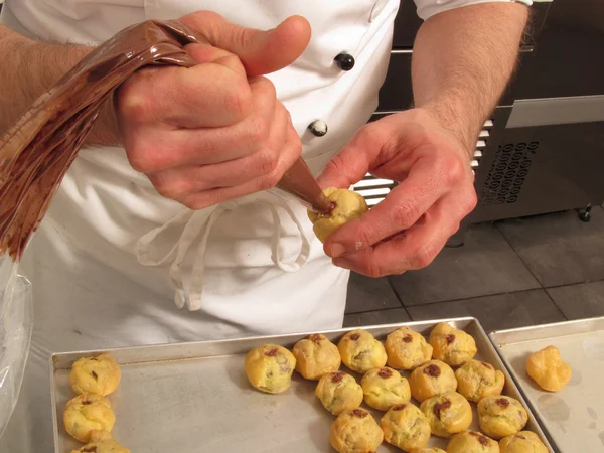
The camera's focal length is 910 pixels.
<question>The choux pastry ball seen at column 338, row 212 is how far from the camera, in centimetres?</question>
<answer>65.3 cm.</answer>
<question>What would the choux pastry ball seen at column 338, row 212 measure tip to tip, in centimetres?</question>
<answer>Around 4.2 cm, longest side.</answer>
